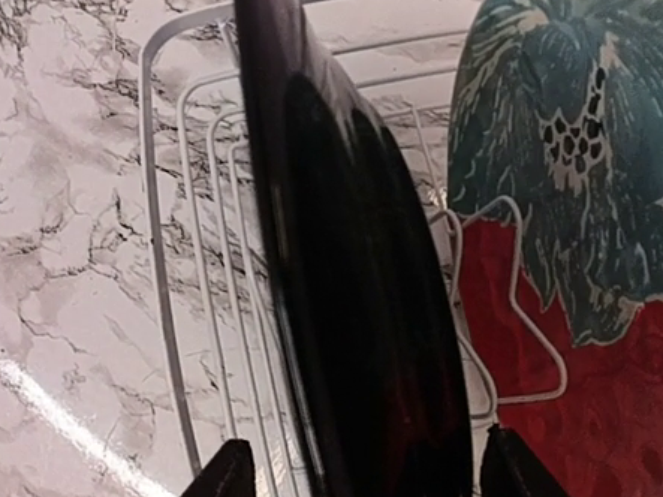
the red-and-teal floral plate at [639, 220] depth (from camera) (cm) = 13.9
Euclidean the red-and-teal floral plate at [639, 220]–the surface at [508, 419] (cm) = 12.0
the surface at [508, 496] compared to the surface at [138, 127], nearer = surface at [508, 496]
